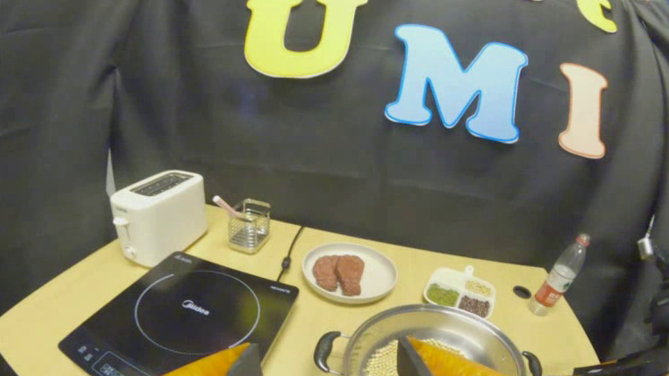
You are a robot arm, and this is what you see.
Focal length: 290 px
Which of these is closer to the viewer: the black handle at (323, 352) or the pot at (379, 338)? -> black handle
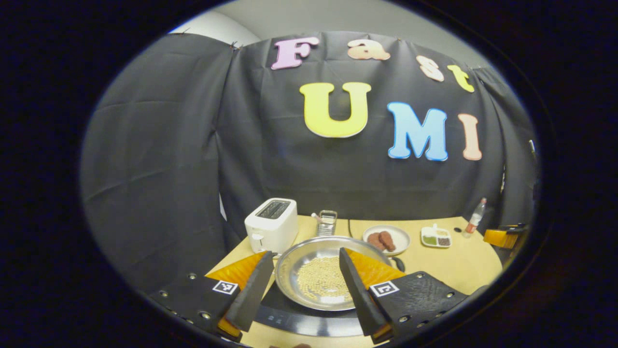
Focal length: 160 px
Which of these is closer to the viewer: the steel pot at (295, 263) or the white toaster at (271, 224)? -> steel pot
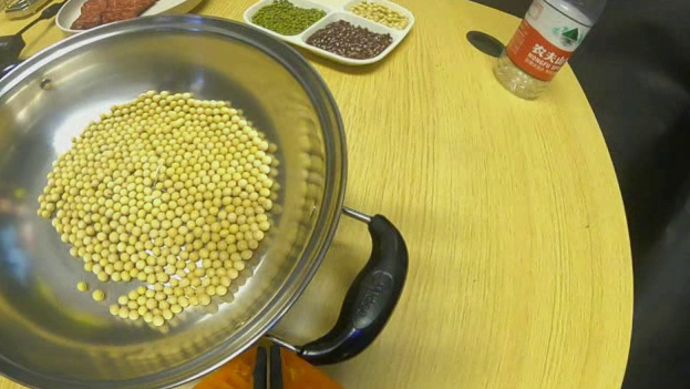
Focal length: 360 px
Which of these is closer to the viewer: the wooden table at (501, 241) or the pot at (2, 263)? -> pot
